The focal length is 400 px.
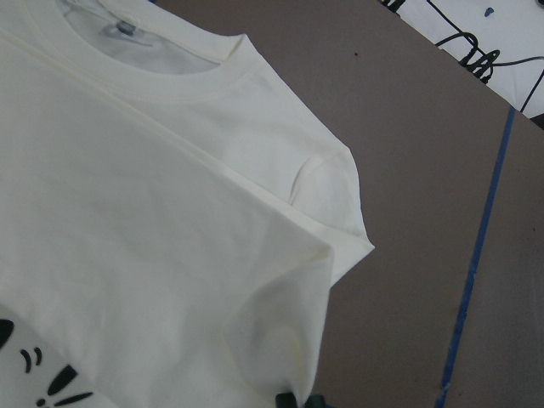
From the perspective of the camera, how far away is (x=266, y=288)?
0.623ft

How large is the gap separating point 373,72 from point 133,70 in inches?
9.82

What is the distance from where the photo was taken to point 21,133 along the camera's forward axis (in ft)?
0.82

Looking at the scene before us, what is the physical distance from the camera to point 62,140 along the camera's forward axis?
0.844 ft

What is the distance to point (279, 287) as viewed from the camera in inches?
7.31

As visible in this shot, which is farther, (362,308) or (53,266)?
(362,308)

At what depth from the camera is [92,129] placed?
0.870ft

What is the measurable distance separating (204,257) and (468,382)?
1.029ft

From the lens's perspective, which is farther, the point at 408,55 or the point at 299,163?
the point at 408,55

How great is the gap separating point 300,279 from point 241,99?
196 mm

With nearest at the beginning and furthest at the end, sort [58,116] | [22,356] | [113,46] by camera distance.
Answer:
[22,356] → [58,116] → [113,46]

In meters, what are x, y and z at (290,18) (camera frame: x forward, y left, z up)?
(0.381, -0.017, 0.182)

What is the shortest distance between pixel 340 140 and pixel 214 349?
0.23 metres

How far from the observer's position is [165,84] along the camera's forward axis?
302 mm

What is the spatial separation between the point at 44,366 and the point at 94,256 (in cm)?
6.9

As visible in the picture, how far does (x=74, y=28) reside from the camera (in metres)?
0.29

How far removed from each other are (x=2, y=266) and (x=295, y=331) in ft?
0.58

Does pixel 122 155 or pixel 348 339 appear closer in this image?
pixel 122 155

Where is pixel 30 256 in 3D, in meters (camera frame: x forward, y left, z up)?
(0.234, 0.144, -0.030)

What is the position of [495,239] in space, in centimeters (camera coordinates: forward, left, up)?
(46.4, -26.1, -3.9)

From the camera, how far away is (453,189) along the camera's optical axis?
1.461 ft

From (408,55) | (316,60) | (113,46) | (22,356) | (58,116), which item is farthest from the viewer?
(408,55)

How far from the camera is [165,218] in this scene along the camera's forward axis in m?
0.27
